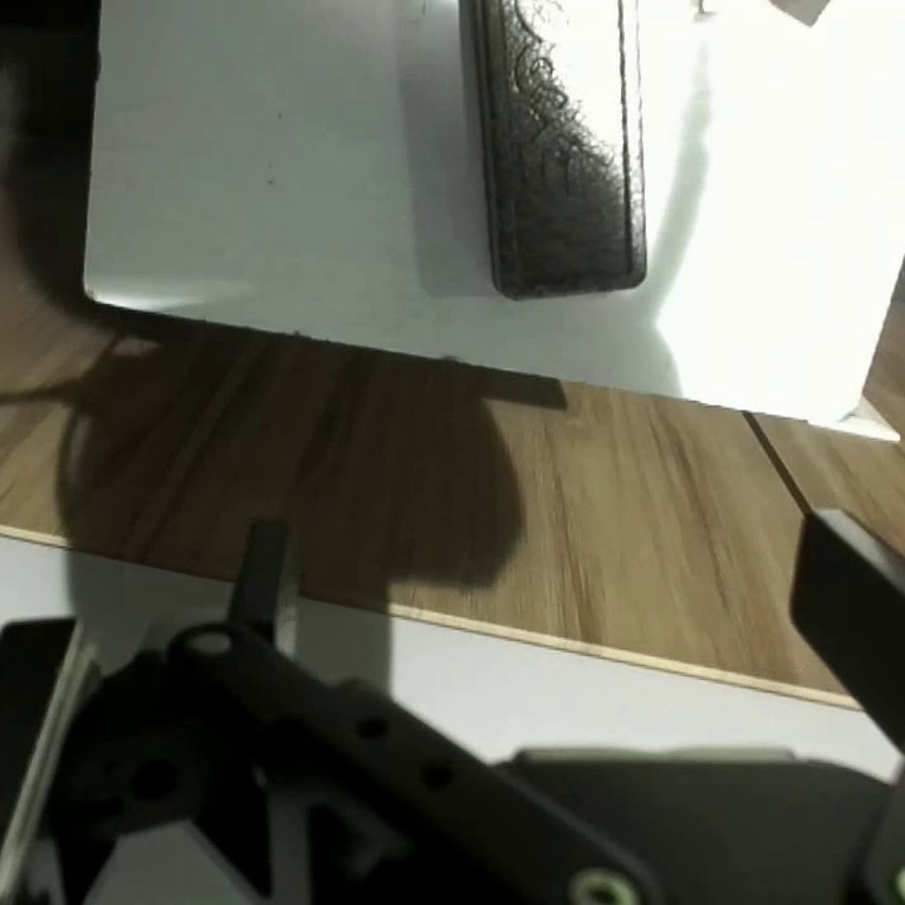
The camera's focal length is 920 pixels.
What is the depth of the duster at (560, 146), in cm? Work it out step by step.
Actual size ~ 5.2 cm
Opposite edges: (483, 150), (640, 143)
Size in pixels = sqrt((640 - 483)**2 + (150 - 143)**2) = 157 px
Depth = focal length * actual size / size in pixels = 920 * 5.2 / 157 = 30.5 cm
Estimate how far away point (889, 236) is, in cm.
33.1
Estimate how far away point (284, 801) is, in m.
0.095
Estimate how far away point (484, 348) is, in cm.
35.2
